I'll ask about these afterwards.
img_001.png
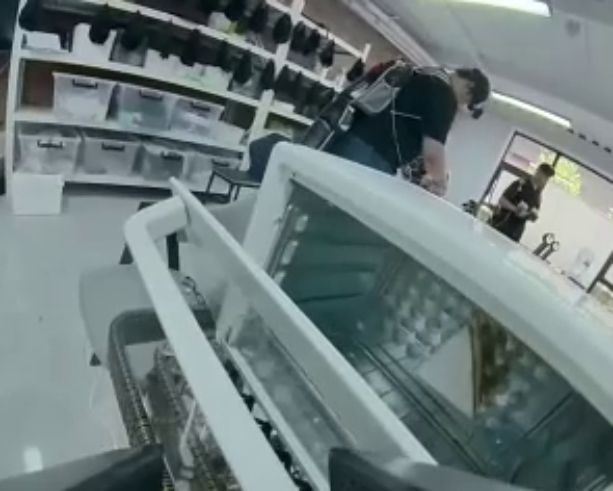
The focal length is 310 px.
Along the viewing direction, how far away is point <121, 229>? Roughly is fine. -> about 2.0 meters
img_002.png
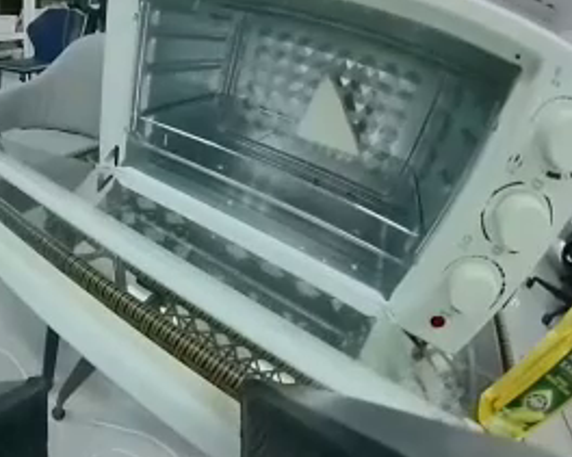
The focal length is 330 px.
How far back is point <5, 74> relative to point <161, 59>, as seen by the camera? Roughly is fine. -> about 1.6 meters
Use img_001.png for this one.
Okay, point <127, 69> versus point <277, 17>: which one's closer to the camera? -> point <127, 69>
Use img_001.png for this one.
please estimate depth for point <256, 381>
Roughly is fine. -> about 0.3 meters
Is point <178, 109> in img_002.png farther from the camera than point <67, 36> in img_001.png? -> no
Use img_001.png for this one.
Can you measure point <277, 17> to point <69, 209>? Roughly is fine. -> about 2.4 meters
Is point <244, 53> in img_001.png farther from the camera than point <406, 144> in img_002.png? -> yes
